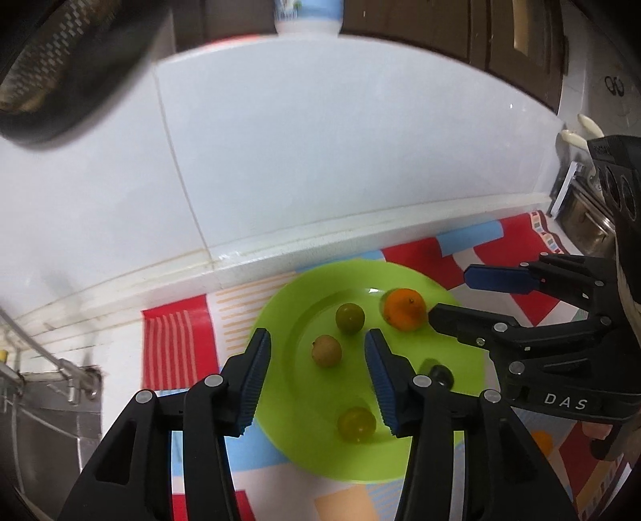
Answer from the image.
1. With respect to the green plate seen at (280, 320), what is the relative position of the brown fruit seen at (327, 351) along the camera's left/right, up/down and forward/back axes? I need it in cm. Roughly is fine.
right: 4 / down: 2 / back: 3
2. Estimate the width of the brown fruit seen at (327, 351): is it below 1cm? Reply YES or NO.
NO.
